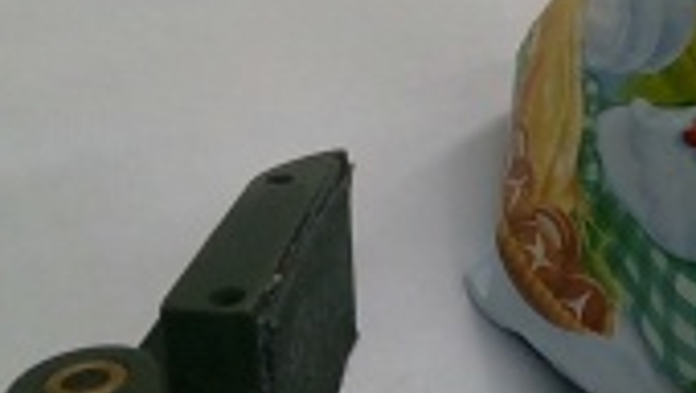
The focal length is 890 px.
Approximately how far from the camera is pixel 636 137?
14.9 centimetres

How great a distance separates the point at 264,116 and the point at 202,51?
0.070ft

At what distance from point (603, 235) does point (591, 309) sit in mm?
15

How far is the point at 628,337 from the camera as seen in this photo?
156 mm

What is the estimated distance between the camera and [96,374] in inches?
2.95

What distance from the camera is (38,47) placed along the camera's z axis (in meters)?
0.20

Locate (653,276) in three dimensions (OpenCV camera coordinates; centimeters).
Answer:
(5.3, 1.4, 14.8)

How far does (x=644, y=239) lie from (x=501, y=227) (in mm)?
42

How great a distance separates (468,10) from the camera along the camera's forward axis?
0.24 m

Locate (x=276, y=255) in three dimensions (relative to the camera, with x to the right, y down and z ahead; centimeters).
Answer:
(-0.6, 0.6, 8.4)

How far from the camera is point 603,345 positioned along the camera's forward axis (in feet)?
0.53

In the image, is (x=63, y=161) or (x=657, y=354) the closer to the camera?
(x=657, y=354)

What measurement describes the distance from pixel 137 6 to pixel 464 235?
0.301 ft

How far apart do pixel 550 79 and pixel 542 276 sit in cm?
3.9

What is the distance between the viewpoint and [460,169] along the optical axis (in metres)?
0.21

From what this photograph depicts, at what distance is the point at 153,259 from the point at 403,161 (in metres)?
0.06

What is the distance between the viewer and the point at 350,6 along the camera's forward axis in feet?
0.75

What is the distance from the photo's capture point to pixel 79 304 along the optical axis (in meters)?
0.18

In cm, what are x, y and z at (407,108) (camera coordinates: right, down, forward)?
(1.5, -2.2, 21.9)
